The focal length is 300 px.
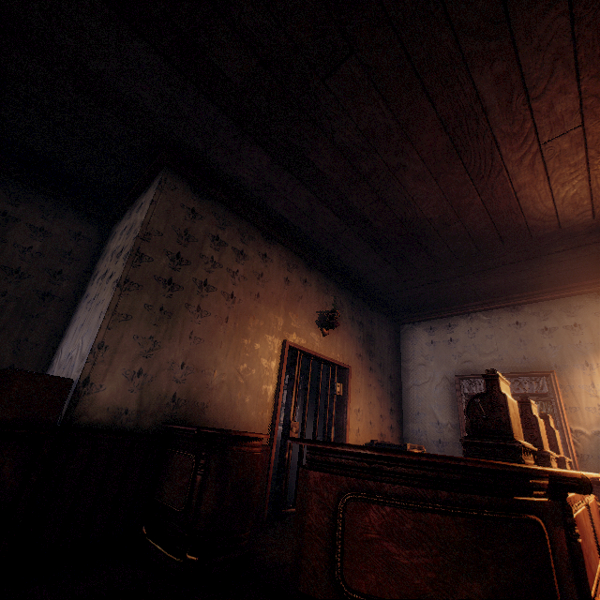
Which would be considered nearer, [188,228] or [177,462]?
[177,462]

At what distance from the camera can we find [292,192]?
4.02m

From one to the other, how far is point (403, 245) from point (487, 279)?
1942 millimetres

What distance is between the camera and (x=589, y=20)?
7.14 ft

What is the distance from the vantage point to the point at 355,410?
5.30 metres

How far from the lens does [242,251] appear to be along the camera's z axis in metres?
4.17

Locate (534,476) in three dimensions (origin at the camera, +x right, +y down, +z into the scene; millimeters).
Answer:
(1333, 1003, 1703)

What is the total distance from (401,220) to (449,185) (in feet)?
2.59

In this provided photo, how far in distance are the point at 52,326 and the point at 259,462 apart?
11.3 feet

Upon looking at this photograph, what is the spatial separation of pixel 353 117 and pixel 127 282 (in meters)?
2.80

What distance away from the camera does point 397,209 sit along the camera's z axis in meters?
4.10

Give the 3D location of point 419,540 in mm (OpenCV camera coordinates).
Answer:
(567, 1140, 1422)

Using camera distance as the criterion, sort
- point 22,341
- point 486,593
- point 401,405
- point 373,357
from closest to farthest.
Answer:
point 486,593
point 22,341
point 373,357
point 401,405

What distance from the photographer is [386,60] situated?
2537 millimetres

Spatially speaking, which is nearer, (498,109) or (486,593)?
(486,593)

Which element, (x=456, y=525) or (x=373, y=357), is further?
(x=373, y=357)

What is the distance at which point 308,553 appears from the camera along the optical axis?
157 centimetres

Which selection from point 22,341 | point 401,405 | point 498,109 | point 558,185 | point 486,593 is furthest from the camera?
point 401,405

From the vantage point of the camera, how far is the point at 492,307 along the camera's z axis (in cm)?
600

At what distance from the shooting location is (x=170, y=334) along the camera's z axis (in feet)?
10.5

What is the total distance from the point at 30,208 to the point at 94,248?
0.87 meters

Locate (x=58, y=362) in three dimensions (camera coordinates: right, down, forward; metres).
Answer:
(-2.85, 0.74, 3.55)

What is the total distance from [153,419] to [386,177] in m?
3.68
